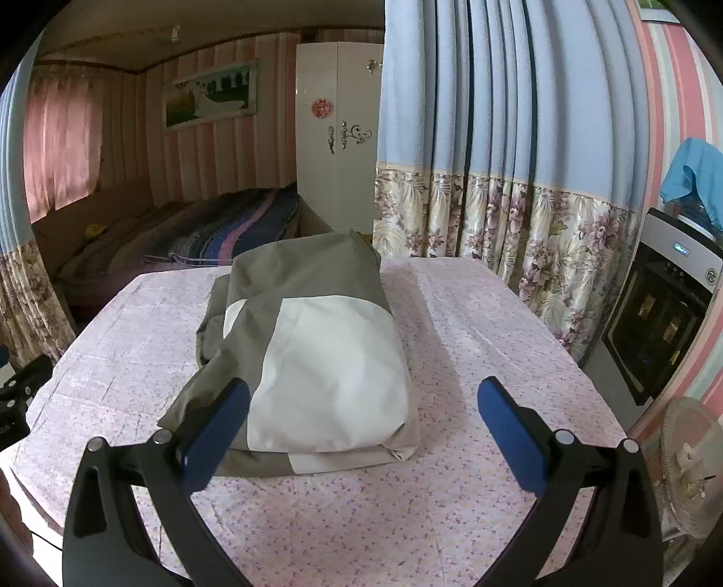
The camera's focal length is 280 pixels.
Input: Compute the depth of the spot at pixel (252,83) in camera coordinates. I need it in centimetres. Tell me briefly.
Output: 231.0cm or so.
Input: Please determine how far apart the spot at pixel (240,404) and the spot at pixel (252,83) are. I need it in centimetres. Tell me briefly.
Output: 354.7cm
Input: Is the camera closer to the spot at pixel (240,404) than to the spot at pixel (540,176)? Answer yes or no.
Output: yes
